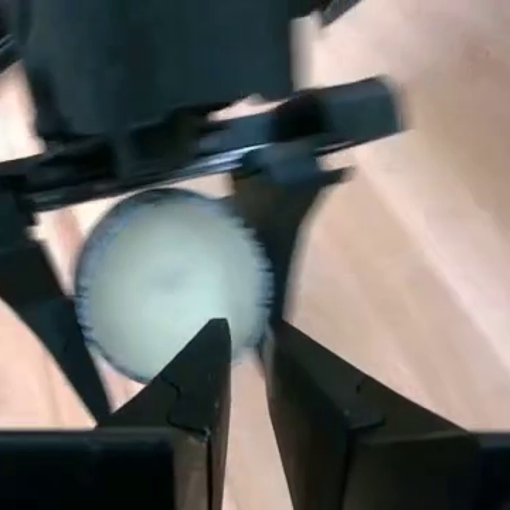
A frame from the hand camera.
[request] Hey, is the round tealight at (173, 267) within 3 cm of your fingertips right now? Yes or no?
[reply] No
